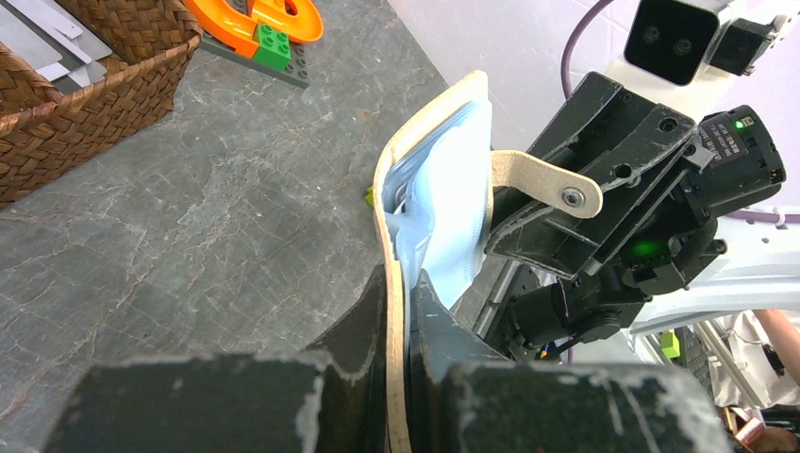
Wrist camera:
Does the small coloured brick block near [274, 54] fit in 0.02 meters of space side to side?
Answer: no
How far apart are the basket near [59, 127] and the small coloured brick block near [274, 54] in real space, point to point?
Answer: Around 0.22 meters.
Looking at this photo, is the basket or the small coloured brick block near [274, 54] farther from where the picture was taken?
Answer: It's the small coloured brick block.
